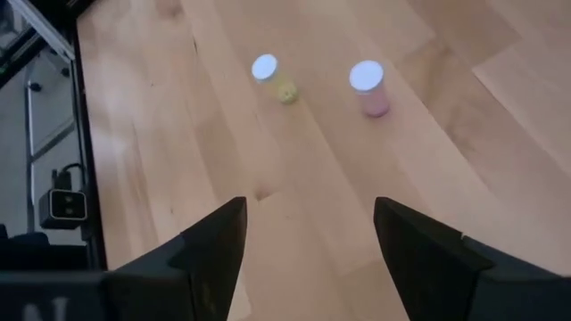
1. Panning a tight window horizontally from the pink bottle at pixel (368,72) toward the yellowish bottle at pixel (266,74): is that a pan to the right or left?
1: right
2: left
2
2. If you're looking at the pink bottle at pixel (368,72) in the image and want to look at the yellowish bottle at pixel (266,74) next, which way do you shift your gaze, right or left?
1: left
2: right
1
